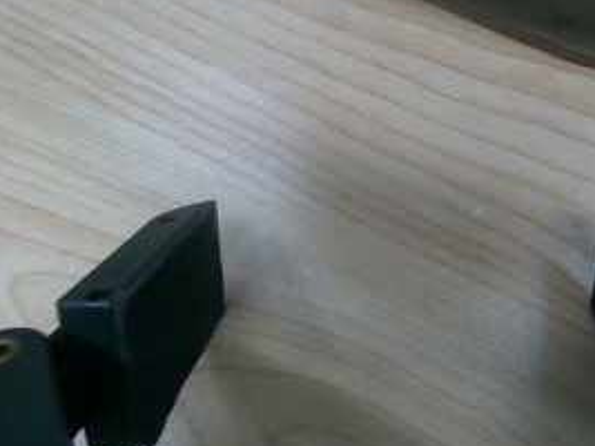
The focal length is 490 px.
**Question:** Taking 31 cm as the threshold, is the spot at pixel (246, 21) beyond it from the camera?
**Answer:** No

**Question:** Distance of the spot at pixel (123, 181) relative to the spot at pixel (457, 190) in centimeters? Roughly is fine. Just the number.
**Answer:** 8

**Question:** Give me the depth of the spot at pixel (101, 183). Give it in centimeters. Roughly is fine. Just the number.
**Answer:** 12

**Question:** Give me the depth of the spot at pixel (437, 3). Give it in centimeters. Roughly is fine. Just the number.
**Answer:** 14

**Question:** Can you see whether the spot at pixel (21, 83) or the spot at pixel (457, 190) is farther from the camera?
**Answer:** spot at pixel (21, 83)

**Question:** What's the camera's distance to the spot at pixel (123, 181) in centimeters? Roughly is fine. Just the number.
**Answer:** 12

